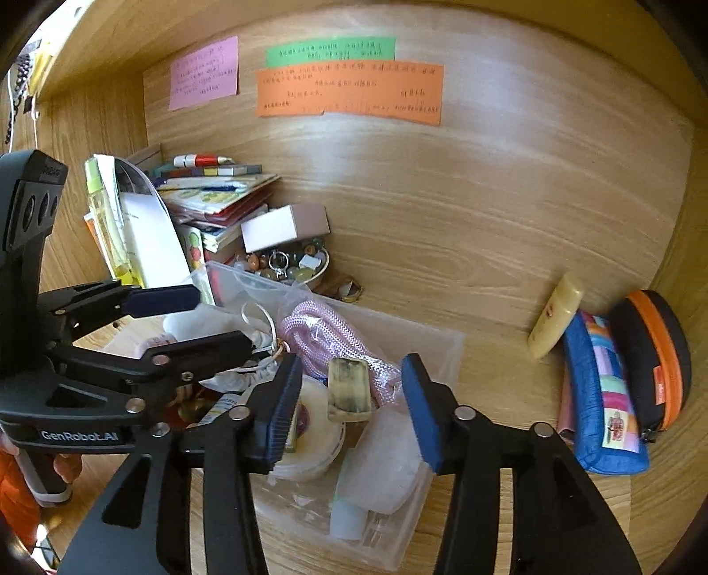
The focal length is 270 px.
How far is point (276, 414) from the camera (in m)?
0.078
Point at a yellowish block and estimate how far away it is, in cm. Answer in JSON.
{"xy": [349, 387], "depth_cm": 15.0}
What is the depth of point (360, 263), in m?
0.338
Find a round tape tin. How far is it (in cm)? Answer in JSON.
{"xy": [318, 424], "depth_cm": 14.5}
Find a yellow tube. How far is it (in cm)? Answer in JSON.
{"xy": [555, 320], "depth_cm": 22.7}
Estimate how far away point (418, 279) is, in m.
0.321
